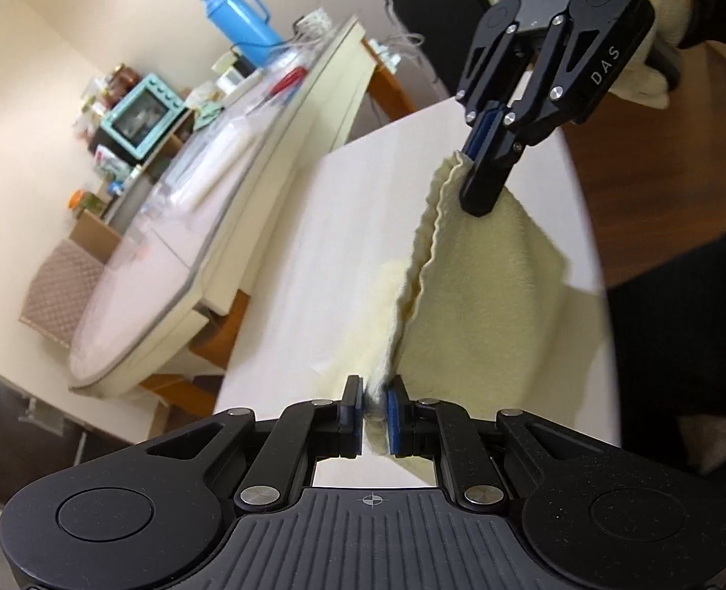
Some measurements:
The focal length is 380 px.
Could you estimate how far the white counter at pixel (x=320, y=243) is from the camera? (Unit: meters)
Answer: 0.415
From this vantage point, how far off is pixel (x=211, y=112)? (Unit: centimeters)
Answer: 101.9
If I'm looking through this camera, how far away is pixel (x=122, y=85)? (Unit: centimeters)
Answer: 136.3
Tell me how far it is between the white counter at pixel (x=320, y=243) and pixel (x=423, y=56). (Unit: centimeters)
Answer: 93.7
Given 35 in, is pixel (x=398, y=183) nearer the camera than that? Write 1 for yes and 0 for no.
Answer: 1
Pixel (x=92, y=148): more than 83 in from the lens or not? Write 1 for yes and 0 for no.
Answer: 0
